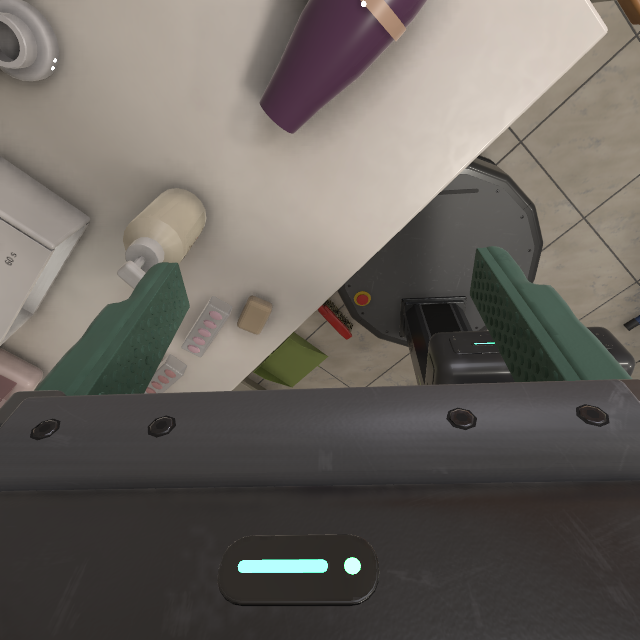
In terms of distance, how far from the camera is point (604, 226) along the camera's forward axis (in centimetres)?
133.3

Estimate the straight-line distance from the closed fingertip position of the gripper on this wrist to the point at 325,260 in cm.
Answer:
38.5

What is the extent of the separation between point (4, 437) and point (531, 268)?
1250mm

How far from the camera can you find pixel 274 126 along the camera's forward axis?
0.46 metres

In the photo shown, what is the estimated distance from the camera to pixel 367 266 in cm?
115.4

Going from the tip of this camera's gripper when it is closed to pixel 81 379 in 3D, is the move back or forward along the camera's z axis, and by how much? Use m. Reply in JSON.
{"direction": "back", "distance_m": 0.058}

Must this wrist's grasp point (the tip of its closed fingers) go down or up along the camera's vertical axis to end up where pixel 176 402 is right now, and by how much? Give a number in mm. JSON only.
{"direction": "down", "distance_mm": 31}

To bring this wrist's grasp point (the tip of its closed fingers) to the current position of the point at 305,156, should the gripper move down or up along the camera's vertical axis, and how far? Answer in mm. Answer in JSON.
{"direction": "up", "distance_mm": 165}

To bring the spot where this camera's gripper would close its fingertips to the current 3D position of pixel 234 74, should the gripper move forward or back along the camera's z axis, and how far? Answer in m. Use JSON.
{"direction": "forward", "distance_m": 0.268}

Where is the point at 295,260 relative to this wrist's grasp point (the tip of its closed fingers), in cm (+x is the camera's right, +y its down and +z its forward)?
(-3.3, -6.0, 38.1)

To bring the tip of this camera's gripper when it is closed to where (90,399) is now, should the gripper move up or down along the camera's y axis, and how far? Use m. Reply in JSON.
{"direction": "down", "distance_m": 0.031}

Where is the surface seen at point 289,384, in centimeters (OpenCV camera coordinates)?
(-12.3, 26.1, 173.2)

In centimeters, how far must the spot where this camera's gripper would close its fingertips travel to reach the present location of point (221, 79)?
36.8

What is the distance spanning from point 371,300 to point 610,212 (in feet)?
2.61

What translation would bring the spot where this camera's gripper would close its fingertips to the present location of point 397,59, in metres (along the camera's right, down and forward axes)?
(0.074, -0.240, 0.257)

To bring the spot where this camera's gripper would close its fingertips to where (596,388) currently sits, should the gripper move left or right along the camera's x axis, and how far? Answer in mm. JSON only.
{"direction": "right", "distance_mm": 46}

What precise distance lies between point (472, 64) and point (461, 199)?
658 millimetres

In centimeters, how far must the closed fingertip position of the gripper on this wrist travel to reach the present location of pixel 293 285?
40.4

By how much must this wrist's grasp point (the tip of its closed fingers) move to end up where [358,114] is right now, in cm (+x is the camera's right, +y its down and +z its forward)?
(3.8, -19.9, 28.5)

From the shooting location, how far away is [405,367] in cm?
166.8
